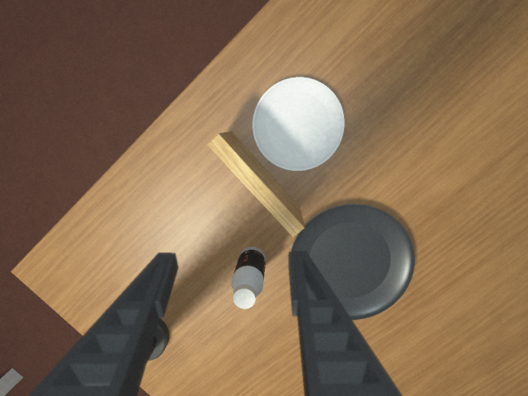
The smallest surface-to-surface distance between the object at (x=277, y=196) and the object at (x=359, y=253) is 25 mm.
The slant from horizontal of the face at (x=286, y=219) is 0°.
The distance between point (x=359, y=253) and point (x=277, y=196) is 214 mm.
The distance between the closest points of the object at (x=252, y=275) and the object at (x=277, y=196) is 81 mm.
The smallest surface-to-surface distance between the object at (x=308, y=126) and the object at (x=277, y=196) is 13 mm.
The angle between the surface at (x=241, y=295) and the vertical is 90°.
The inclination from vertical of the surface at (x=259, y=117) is 66°.
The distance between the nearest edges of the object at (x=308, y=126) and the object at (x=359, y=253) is 71 mm.
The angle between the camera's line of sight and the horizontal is 77°.
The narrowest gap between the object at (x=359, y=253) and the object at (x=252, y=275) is 40 mm.
